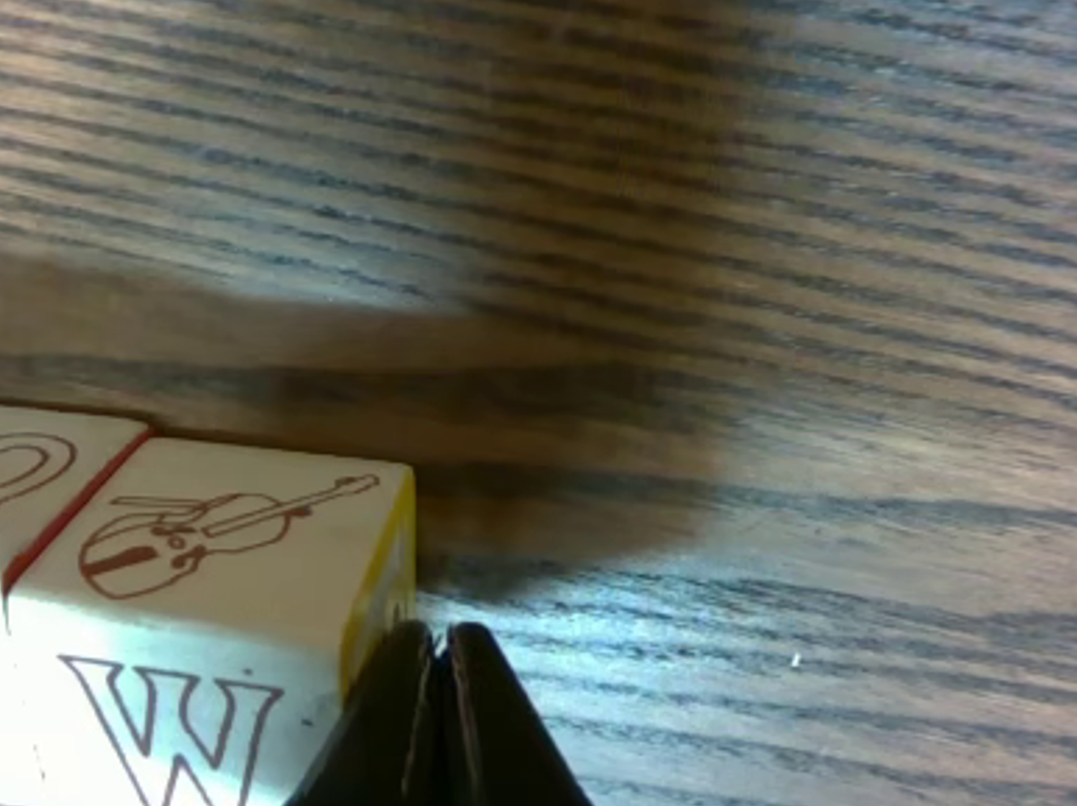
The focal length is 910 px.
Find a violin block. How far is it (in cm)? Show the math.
Pixel: (210, 598)
Edge pixels: (12, 624), (362, 662)
Span in pixels = √((362 - 12)² + (662 - 624)²) = 352 px
Real span ≈ 3.1 cm
Depth = focal length × real span / span in pixels = 910 × 3.1 / 352 = 8.0 cm
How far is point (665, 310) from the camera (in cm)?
8.7
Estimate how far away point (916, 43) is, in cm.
7.4
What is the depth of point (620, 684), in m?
0.10
